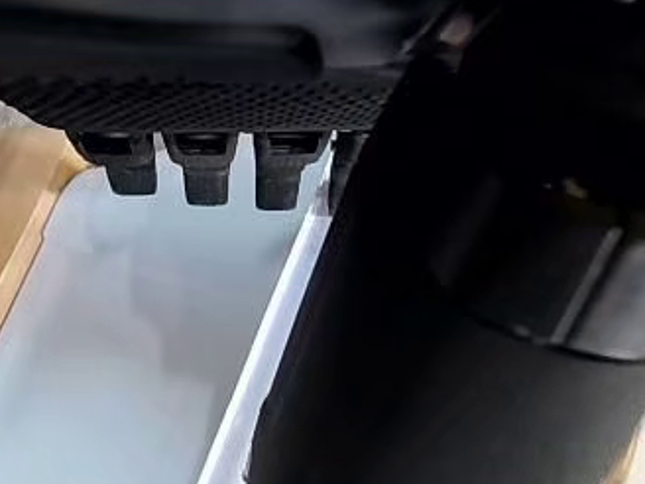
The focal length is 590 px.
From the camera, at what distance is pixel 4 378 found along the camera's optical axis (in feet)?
1.171

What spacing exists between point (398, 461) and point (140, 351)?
0.775ft

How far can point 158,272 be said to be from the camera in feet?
0.972

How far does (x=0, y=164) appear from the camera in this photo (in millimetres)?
474

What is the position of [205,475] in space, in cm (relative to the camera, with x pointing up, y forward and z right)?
(-7.9, 19.8, -4.0)

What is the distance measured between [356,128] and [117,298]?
0.766 feet

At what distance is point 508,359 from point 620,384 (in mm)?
12

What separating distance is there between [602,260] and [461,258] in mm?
11

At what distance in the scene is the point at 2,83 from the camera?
0.072 meters

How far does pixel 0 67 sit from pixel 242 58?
2.6 centimetres

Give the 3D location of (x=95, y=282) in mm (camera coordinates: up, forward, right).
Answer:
(-24, 336, -133)

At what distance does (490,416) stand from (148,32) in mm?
50

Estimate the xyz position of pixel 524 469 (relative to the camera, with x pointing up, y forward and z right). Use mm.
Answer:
(-23, 63, 20)

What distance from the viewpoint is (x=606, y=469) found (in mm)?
69

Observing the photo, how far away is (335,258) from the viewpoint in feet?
0.215

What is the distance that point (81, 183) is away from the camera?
404mm

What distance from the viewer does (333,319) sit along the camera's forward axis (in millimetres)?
65

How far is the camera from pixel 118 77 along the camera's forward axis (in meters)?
0.066
